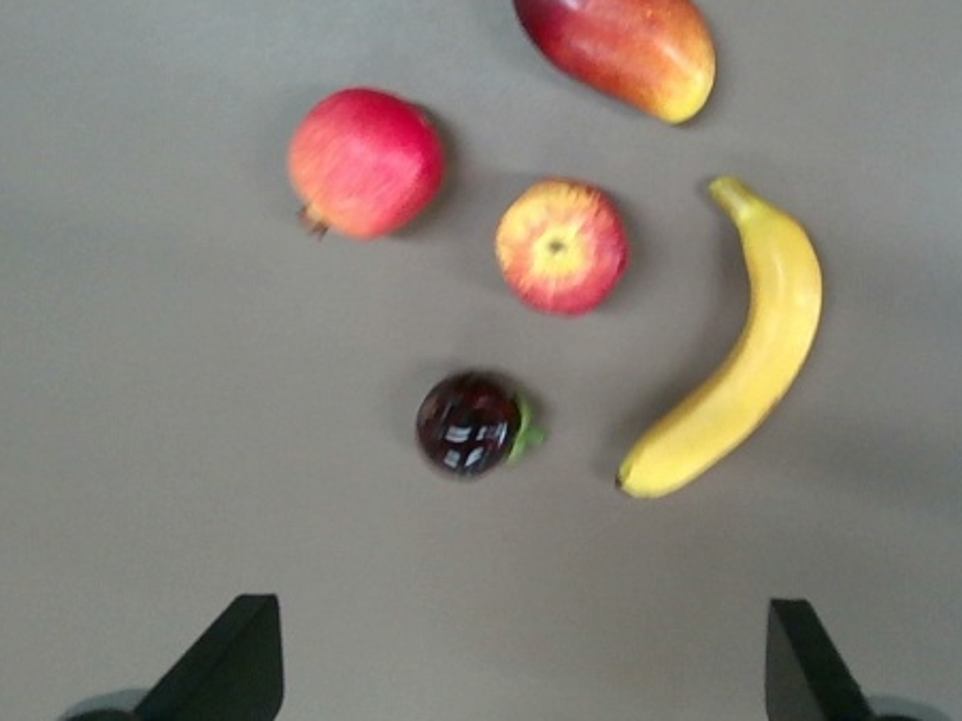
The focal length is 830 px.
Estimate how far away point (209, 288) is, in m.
0.50
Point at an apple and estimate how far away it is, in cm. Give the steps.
Position in the image: (562, 247)
Endpoints: (516, 294), (609, 201)
Span in the image = sqrt((609 - 516)^2 + (294 - 201)^2) = 132 px
True span ≈ 6.8 cm
Depth = focal length * true span / span in the image = 830 * 6.8 / 132 = 42.8 cm
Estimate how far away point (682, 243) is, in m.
0.48
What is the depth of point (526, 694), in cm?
55.2
